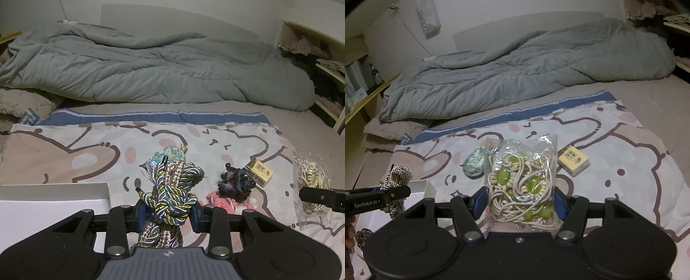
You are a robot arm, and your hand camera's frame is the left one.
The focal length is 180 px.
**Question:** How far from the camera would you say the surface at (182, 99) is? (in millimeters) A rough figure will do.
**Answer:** 688 mm

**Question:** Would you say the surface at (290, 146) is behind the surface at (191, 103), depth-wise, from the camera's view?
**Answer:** No

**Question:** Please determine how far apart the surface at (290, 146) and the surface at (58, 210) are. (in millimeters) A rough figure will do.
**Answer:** 720 mm

